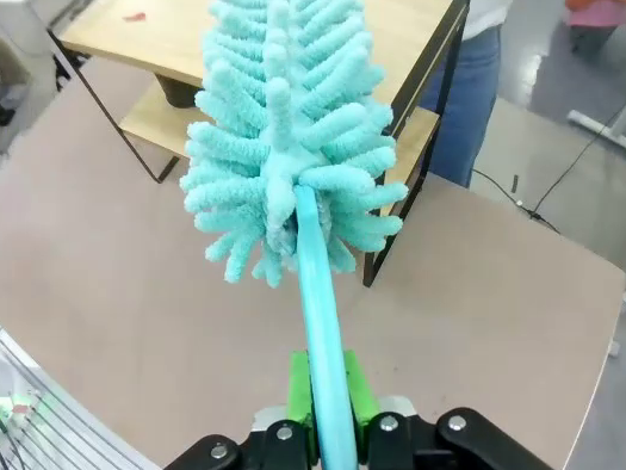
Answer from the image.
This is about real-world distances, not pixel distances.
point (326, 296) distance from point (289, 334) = 49.2 cm
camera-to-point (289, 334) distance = 59.8 cm
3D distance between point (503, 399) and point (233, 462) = 53.1 cm
